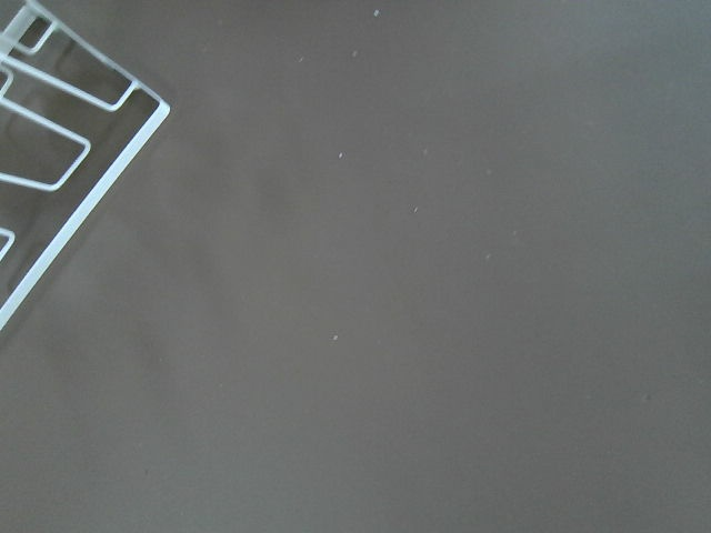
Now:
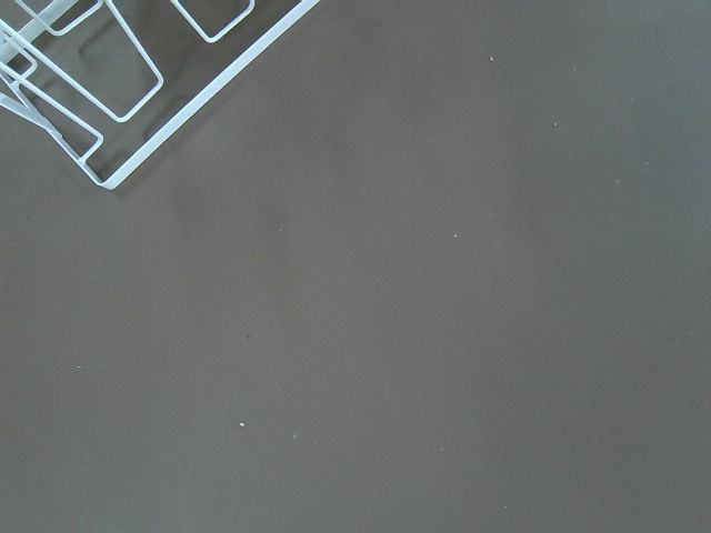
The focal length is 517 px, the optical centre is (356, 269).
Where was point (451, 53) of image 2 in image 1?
[300, 154]
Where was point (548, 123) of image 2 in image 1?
[408, 210]
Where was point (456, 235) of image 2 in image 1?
[334, 338]
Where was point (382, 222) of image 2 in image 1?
[259, 337]
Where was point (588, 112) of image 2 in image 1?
[446, 191]
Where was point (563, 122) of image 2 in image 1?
[423, 206]
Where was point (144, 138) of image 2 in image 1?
[10, 289]
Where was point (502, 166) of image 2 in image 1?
[369, 260]
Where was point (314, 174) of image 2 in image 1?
[184, 300]
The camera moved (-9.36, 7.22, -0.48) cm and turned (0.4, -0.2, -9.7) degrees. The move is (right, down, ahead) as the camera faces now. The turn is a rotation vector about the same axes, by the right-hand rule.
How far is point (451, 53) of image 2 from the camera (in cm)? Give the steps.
Match in image 1: (300, 154)
Lens distortion: small
With the camera's turn undone = (300, 154) rotated by (-0.4, 0.2, 9.7) degrees = (322, 150)
Shift in x = 322 - 451 = -129 px
Pixels from centre = 322 - 356 = -34 px
Depth = (focal length × move right - pixels from centre × move ahead) / shift = (517 × (-9.36) - (-34) × (-0.48)) / (-129) = (-4839.12 - 16.32) / (-129) = -4855.44 / (-129) = 37.6 cm
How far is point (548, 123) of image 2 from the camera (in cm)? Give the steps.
Match in image 1: (408, 210)
Lens distortion: small
With the camera's turn undone = (408, 210) rotated by (-0.4, 0.2, 9.7) degrees = (419, 223)
Shift in x = 419 - 548 = -129 px
Pixels from centre = 419 - 356 = 63 px
Depth = (focal length × move right - pixels from centre × move ahead) / shift = (517 × (-9.36) - 63 × (-0.48)) / (-129) = (-4839.12 - (-30.24)) / (-129) = -4808.88 / (-129) = 37.3 cm
